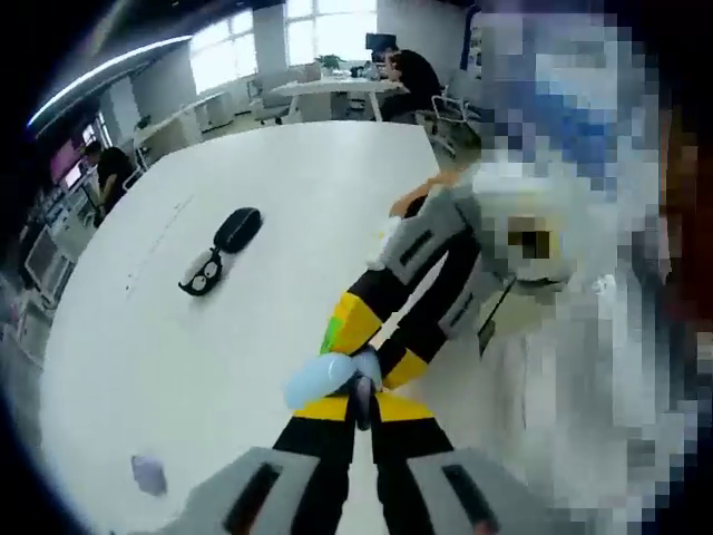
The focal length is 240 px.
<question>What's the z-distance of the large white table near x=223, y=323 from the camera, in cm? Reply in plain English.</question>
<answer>The large white table near x=223, y=323 has a depth from the camera of 25.5 centimeters.</answer>
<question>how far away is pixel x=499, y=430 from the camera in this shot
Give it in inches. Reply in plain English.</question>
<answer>In this image, the depth of pixel x=499, y=430 is roughly 8.6 inches.</answer>
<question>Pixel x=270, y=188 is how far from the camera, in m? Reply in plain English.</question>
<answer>Pixel x=270, y=188 sits 0.413 meters from the camera.</answer>
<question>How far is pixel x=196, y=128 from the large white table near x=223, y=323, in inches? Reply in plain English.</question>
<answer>The segment joining pixel x=196, y=128 and the large white table near x=223, y=323 has a length of 169.1 inches.</answer>
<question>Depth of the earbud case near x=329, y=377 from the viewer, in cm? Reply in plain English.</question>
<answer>The earbud case near x=329, y=377 lies at roughly 9.9 centimeters from the camera.</answer>
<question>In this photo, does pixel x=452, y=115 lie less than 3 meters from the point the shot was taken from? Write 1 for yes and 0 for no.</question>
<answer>1</answer>
